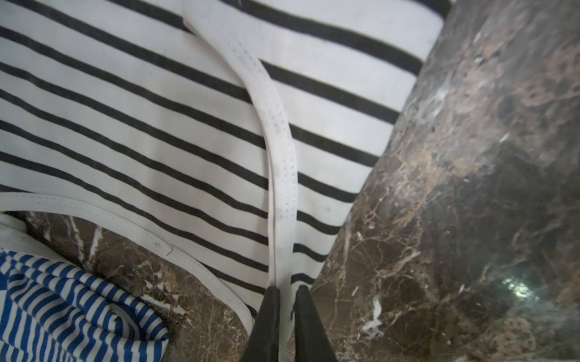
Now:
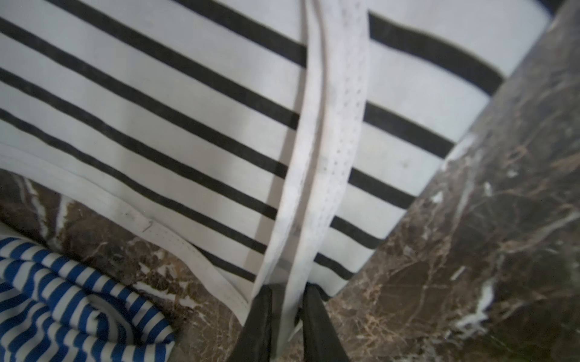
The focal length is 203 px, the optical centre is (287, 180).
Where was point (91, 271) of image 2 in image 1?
[112, 286]
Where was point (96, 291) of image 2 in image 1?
[114, 301]
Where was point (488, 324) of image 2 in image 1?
[383, 328]
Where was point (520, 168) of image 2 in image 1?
[375, 224]
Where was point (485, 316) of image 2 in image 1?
[380, 322]
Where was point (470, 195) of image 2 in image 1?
[350, 239]
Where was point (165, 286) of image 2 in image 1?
[163, 298]
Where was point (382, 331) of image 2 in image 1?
hidden
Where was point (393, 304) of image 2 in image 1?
[318, 313]
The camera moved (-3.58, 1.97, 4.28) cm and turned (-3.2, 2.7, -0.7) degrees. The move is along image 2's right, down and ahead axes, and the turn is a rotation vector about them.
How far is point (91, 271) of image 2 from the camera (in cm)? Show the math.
In image 1: (112, 286)
Lens distortion: small, but non-square pixels can throw off triangulation
Depth by eye: about 11.4 cm
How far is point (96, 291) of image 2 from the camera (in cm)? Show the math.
In image 1: (114, 301)
Lens distortion: small, but non-square pixels can throw off triangulation
Depth by eye: about 11.2 cm
